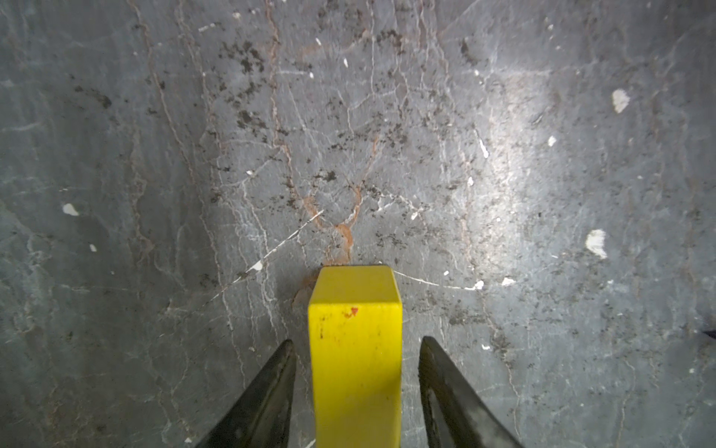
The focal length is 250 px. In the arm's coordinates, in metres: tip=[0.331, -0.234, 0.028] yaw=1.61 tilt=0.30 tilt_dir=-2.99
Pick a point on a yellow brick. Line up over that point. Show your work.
Yellow brick: at (356, 307)
Spot straight below the gripper: (357, 355)
Error right in the picture ≈ 0.001 m
Error up in the picture ≈ 0.027 m
Picture right, in the arm's axes = (cos(yaw), sin(yaw)) = (cos(1.61), sin(1.61)) = (-0.039, 0.999)
Picture up, in the arm's axes = (-sin(yaw), cos(yaw)) = (-0.999, -0.039)
Move = error right × picture right + error up × picture up = 0.001 × (-0.039, 0.999) + 0.027 × (-0.999, -0.039) = (-0.027, 0.000) m
New position = tip + move = (0.331, -0.234) + (-0.027, 0.000) = (0.304, -0.234) m
Length of the move = √((-0.027)² + 0.000²) = 0.027 m
Lined up before moving (within 0.02 m)? 0.027 ≥ 0.02, so no
